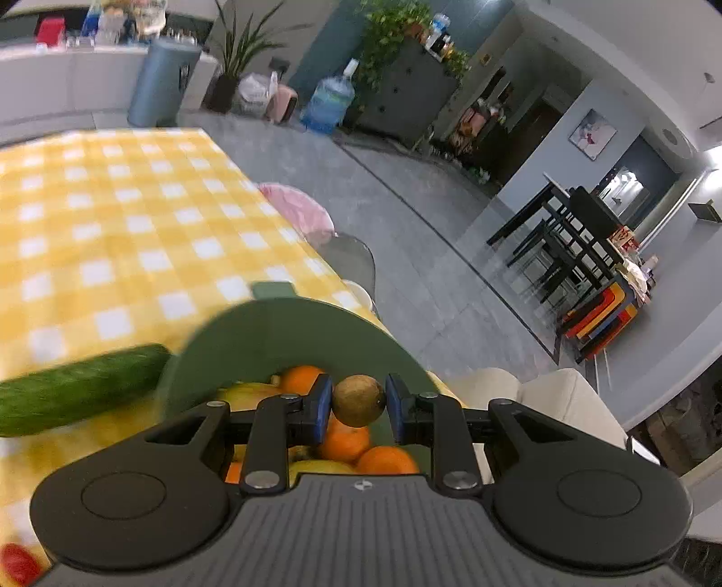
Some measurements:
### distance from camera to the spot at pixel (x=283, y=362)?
0.24 m or so.

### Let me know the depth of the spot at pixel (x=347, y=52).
Depth: 2.00 m.

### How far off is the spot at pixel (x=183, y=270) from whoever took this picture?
Estimated at 0.28 m.

